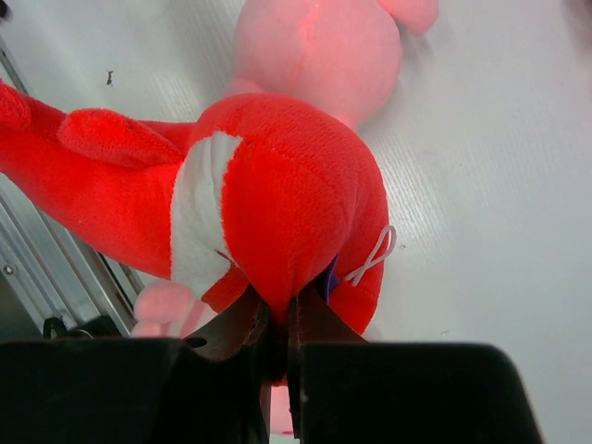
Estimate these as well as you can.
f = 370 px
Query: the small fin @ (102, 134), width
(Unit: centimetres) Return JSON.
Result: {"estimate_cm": 2}
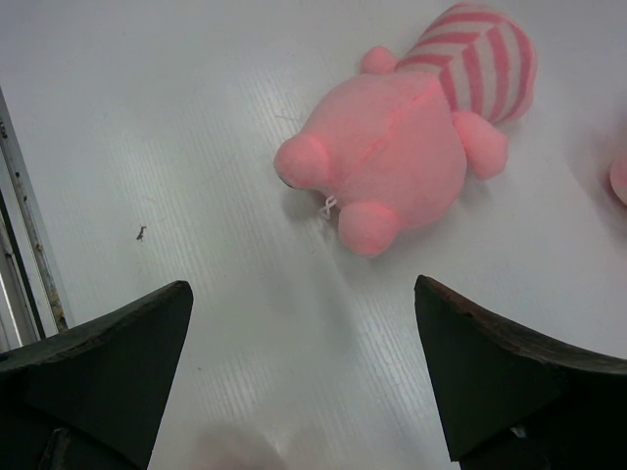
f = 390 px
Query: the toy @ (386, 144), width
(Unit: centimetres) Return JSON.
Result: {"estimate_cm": 17}
